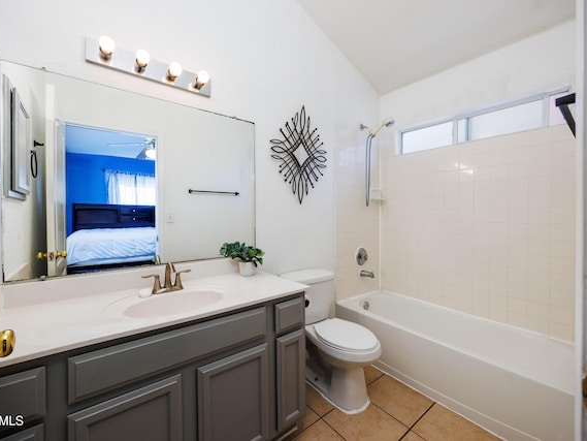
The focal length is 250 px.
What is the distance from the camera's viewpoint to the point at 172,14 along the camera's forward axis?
4.72ft

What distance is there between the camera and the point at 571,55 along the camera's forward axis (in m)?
1.72

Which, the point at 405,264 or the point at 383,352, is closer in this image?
the point at 383,352

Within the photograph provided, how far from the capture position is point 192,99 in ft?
5.01

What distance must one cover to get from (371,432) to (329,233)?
1.36 meters

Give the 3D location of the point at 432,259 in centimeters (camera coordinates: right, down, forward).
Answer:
(127, 36, 240)

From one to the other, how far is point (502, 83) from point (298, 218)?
6.07 feet

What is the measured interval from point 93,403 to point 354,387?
4.74 feet

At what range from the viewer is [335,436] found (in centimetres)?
145

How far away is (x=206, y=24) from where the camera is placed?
1565 mm

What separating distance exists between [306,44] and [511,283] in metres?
2.45

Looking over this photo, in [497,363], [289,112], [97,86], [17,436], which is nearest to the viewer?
[17,436]

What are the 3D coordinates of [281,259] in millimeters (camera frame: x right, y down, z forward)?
(-102, 301, 1949)

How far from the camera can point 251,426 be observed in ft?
3.80

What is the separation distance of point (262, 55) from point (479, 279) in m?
2.43

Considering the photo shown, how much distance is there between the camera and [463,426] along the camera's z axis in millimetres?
1557

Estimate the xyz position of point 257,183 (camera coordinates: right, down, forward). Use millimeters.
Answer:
(-266, -268, 1820)

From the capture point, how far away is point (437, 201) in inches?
92.8

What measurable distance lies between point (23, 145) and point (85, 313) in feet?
2.59

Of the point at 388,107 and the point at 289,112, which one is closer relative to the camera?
the point at 289,112

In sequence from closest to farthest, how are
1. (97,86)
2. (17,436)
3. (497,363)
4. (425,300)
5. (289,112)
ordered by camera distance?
(17,436) → (97,86) → (497,363) → (289,112) → (425,300)

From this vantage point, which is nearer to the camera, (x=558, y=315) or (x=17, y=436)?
(x=17, y=436)

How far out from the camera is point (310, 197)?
212 centimetres
